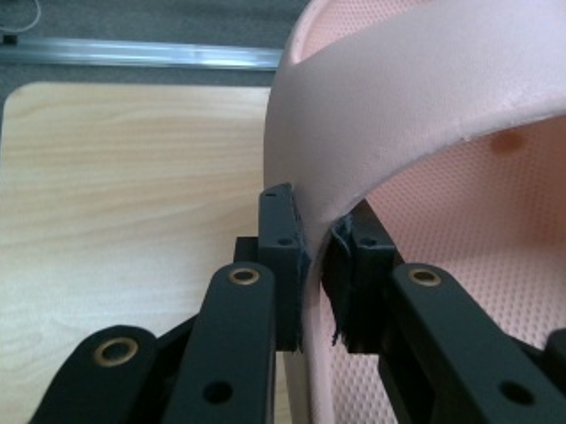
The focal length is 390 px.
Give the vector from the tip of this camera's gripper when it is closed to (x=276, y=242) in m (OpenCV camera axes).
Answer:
(-0.008, 0.004, -0.031)

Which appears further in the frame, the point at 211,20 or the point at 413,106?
the point at 211,20

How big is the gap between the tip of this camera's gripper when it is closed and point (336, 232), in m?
0.02

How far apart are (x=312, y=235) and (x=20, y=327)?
22.0 cm

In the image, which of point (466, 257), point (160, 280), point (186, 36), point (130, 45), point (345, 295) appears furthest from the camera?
point (186, 36)

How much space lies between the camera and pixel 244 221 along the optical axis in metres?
0.29

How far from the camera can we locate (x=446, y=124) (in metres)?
0.08

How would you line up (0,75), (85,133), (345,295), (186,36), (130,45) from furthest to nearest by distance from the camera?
(186,36) > (130,45) > (0,75) > (85,133) > (345,295)

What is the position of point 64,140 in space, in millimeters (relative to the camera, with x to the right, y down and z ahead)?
(-162, -53, 279)

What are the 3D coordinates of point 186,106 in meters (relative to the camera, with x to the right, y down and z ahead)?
(-0.082, -0.089, 0.322)

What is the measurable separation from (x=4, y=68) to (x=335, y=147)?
1.22 metres

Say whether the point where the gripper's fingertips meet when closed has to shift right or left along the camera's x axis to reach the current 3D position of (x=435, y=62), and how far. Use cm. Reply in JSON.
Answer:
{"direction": "right", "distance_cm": 2.8}

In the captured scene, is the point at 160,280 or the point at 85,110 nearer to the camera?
the point at 160,280

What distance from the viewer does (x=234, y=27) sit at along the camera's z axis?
1277mm

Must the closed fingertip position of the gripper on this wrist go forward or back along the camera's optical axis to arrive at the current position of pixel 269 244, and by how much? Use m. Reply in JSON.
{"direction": "back", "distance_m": 0.032}

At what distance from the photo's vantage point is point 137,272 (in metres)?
0.26

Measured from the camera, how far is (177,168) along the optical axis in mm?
296

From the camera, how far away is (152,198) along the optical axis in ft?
0.92

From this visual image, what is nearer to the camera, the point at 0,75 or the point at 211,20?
the point at 0,75

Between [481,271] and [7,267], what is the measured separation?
0.27 metres

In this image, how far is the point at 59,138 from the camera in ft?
0.91

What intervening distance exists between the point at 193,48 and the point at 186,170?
1022 mm

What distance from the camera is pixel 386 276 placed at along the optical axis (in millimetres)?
79

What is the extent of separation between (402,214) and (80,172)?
22.5 cm

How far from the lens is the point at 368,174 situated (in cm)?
8.5

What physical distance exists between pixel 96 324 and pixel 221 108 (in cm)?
19.7

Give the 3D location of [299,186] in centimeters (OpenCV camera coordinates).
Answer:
(0.4, -0.7, 10.1)
